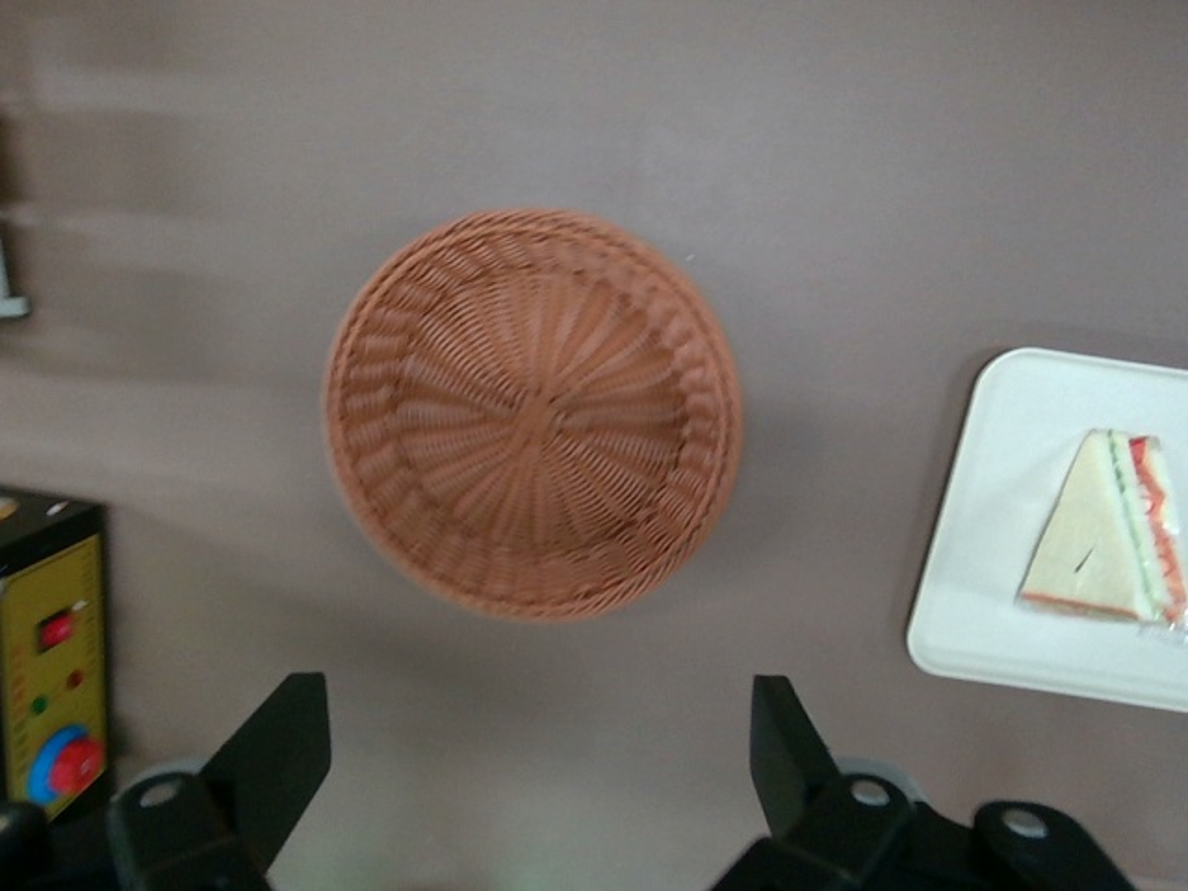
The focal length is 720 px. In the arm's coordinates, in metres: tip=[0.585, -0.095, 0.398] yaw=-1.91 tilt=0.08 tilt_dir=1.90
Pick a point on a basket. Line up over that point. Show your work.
Basket: at (533, 407)
Going straight down, the gripper lands at: (613, 414)
Offset right in the image ≈ -0.059 m
Offset up in the image ≈ 0.006 m
Image right, in the arm's axes = (cos(yaw), sin(yaw)) = (cos(-1.91), sin(-1.91)) = (-0.333, -0.943)
Image up, in the arm's axes = (-sin(yaw), cos(yaw)) = (0.943, -0.333)
Move = offset right × image right + offset up × image up = -0.059 × (-0.333, -0.943) + 0.006 × (0.943, -0.333) = (0.025, 0.054) m
Goal = tip + move = (0.585, -0.095) + (0.025, 0.054) = (0.610, -0.041) m
Distance to move = √(0.025² + 0.054²) = 0.060 m
Already lined up (within 0.02 m)? 0.060 ≥ 0.02, so no
